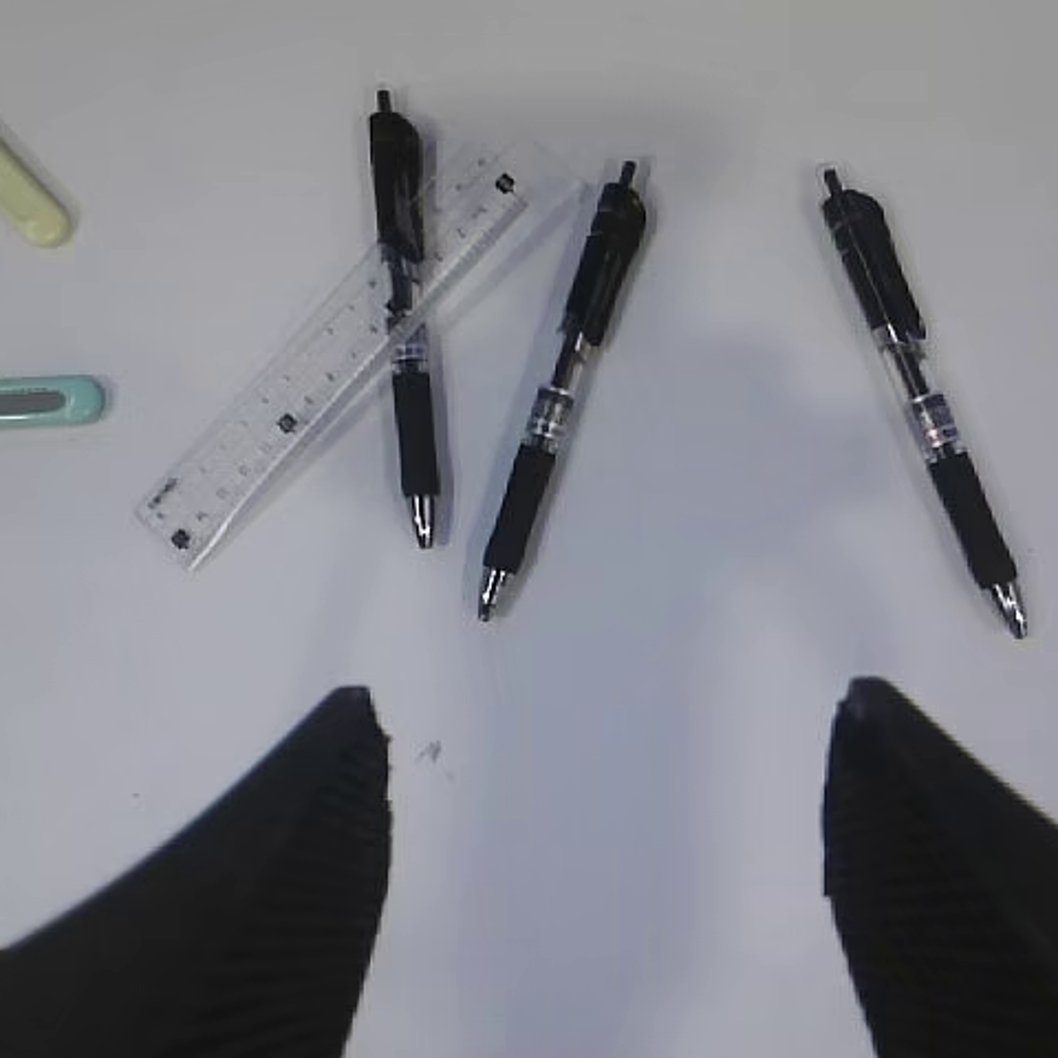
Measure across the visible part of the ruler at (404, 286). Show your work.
Physical size ≈ 17.2 cm
Endpoints: (154, 531), (542, 152)
Size in the image = √((542 − 154)² + (531 − 152)²) = 542 px
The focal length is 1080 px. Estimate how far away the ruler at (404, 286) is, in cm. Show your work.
Distance from the camera = focal length × physical size / size in the image = 1080 × 17.2 / 542 = 34.3 cm
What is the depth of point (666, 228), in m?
0.337
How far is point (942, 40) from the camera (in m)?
0.333
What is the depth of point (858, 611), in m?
0.315
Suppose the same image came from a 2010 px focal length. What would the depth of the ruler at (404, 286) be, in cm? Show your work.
Distance from the camera = focal length × physical size / size in the image = 2010 × 17.2 / 542 = 63.8 cm
